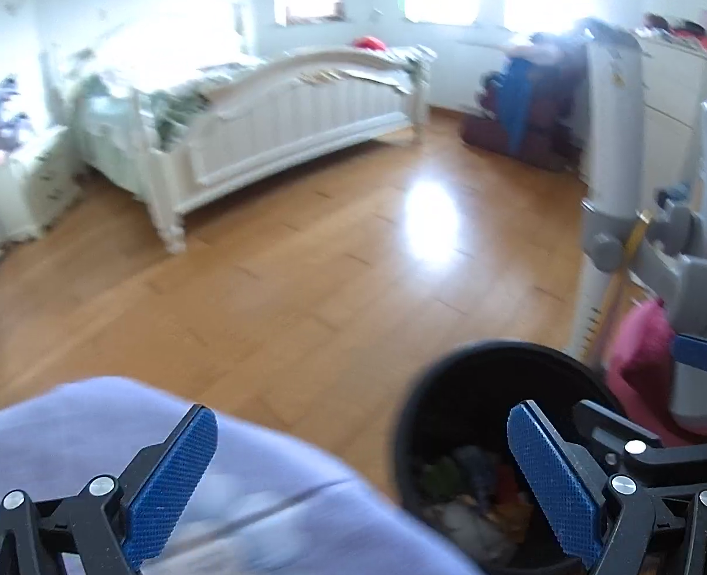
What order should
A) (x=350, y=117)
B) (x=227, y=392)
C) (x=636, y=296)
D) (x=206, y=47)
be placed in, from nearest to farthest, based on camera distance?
(x=227, y=392)
(x=636, y=296)
(x=350, y=117)
(x=206, y=47)

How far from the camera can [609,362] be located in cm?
47.3

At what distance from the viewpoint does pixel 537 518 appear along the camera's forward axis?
0.398 m

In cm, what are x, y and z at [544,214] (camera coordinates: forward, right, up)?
(155.7, 92.1, 36.7)

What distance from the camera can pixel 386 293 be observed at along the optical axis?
111.0 cm

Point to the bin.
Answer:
(415, 447)

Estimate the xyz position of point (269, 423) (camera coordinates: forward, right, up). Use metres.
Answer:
(0.759, -0.191, -0.303)

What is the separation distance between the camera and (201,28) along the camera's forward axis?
244.4 cm

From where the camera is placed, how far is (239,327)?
3.278ft

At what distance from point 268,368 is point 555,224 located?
54.99 inches

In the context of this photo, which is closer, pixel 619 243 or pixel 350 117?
pixel 619 243

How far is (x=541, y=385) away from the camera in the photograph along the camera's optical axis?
14.89 inches

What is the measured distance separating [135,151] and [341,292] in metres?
0.902

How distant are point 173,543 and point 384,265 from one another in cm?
112.1

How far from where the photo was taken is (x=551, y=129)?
194.3 cm

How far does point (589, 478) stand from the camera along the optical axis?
2.55 inches

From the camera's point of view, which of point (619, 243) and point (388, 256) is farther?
point (388, 256)

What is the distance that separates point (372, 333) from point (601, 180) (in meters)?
0.709
